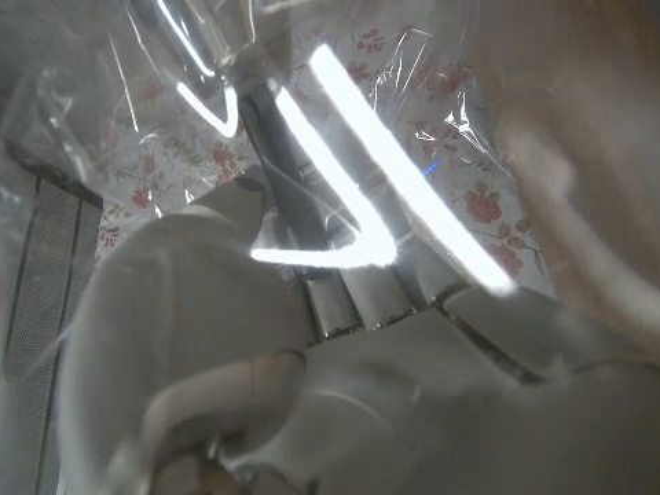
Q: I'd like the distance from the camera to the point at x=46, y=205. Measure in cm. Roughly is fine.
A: 118 centimeters.
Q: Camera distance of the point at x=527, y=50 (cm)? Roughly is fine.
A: 43 centimeters.
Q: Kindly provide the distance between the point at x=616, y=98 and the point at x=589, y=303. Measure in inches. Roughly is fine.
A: 8 inches.
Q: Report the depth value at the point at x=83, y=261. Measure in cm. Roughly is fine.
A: 131 centimeters.
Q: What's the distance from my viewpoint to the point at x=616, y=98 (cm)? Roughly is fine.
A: 31 centimeters.
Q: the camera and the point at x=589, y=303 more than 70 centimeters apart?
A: No.
